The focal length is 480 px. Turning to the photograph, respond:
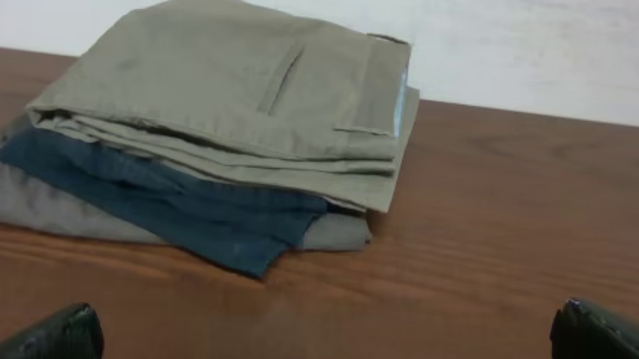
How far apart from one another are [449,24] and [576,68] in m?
0.17

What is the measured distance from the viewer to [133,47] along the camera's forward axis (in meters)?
0.40

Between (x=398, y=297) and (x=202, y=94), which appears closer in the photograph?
(x=398, y=297)

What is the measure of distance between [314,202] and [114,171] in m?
0.15

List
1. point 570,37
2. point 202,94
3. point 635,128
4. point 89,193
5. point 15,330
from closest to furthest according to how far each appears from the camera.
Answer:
point 15,330 → point 89,193 → point 202,94 → point 570,37 → point 635,128

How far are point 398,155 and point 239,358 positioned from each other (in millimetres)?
197

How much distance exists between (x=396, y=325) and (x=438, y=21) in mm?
385

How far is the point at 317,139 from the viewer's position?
1.202ft

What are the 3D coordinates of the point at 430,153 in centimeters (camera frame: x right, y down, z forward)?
(11.7, -2.7, 50.1)

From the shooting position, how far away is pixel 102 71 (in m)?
0.37

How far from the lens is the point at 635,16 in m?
0.54

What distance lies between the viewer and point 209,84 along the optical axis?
0.39 m

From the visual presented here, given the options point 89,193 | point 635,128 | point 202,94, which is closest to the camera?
point 89,193

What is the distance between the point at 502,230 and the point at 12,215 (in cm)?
37.8

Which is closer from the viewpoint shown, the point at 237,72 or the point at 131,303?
the point at 131,303

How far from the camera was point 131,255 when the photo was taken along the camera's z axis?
0.34m

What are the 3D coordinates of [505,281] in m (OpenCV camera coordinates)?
(0.138, 0.076, 0.354)

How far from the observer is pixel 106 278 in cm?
31.7

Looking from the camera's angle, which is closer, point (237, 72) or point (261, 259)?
point (261, 259)

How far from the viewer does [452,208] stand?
42.5cm

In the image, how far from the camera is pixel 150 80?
376mm

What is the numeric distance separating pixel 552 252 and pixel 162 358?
304 mm

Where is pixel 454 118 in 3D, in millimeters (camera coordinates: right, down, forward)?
(164, -75, 577)
